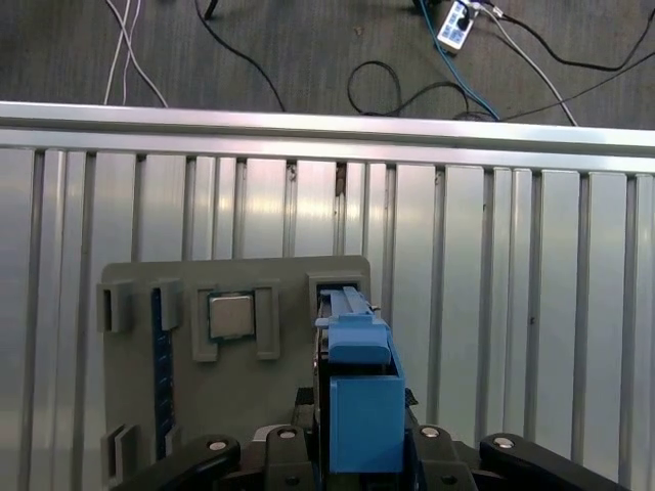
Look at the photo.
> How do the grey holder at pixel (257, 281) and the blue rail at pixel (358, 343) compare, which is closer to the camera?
blue rail
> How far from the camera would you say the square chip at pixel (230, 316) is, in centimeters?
30.2
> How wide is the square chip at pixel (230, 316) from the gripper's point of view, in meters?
0.032
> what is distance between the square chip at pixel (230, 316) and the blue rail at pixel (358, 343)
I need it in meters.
0.201
